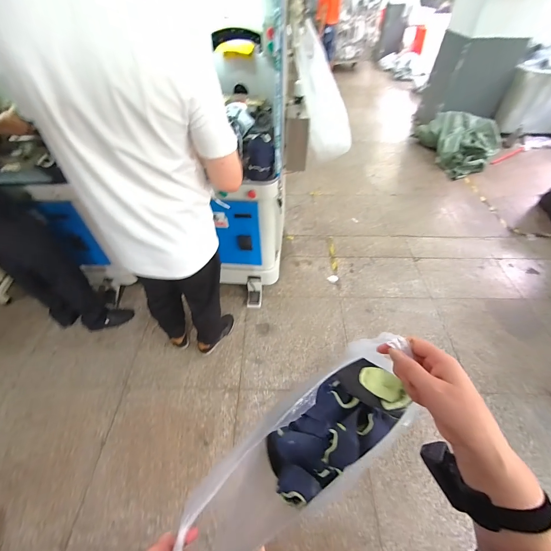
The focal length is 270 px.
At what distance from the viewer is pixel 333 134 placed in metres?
1.504

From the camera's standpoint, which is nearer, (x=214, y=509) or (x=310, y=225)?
(x=214, y=509)

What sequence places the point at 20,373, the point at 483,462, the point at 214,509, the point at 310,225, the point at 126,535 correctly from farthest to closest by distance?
1. the point at 310,225
2. the point at 20,373
3. the point at 126,535
4. the point at 214,509
5. the point at 483,462

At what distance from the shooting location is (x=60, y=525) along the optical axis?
3.570ft

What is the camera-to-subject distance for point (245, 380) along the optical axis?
1453 millimetres

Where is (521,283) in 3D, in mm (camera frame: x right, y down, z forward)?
(1779, 57, 1967)

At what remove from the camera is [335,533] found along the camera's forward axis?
41.90 inches

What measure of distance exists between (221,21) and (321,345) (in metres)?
1.655

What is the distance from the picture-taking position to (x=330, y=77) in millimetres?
1376

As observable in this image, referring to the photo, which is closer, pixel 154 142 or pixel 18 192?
pixel 154 142

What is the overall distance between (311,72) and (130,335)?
1.738 metres

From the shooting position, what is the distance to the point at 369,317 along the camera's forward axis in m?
1.729

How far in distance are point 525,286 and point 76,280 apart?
2.887m

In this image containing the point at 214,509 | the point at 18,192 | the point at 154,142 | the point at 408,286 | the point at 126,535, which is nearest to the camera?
the point at 214,509

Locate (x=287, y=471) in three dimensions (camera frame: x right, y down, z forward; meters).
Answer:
(0.028, 0.476, 0.659)

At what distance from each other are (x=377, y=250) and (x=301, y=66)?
1318 millimetres

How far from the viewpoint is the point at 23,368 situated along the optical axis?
1464mm

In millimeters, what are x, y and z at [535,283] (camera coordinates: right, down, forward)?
(1914, 58, 1995)

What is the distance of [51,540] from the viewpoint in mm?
1059

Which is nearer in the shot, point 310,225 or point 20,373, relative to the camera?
point 20,373

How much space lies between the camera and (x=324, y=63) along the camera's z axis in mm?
1386

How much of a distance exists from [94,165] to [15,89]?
0.620ft

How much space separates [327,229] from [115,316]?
1701 millimetres
